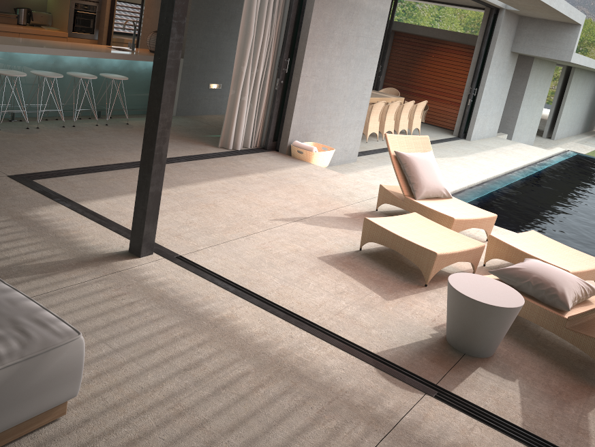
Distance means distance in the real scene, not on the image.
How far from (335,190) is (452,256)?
7.84 feet

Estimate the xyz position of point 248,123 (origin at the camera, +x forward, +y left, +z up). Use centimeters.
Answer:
(797, 66, 134)

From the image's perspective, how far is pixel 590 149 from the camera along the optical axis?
939 inches

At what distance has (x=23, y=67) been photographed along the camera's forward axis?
7.12 metres

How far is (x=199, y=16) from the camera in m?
8.96

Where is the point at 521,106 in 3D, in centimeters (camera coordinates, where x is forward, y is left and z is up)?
(1827, -686, 358)

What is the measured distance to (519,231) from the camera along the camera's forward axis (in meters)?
8.00

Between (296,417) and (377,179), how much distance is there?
6.62 meters

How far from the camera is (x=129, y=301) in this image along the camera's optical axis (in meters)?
3.62

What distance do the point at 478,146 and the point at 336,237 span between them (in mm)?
10070

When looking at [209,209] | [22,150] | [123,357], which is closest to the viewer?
[123,357]

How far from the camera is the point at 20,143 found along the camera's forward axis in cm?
626

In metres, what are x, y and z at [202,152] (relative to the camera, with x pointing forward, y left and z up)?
(7.40, 1.17, 0.88)

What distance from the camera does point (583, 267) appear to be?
16.6 feet

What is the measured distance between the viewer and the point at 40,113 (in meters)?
7.54

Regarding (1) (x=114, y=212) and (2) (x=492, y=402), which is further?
(1) (x=114, y=212)

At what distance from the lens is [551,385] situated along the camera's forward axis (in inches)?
146

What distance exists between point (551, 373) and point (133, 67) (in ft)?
22.5

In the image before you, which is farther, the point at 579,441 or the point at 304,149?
the point at 304,149

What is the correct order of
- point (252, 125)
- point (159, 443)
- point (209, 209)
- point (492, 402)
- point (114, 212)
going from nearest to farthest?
point (159, 443)
point (492, 402)
point (114, 212)
point (209, 209)
point (252, 125)

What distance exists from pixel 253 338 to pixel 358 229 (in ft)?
8.19

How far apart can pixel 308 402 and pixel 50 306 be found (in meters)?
1.53

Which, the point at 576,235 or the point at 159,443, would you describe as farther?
the point at 576,235
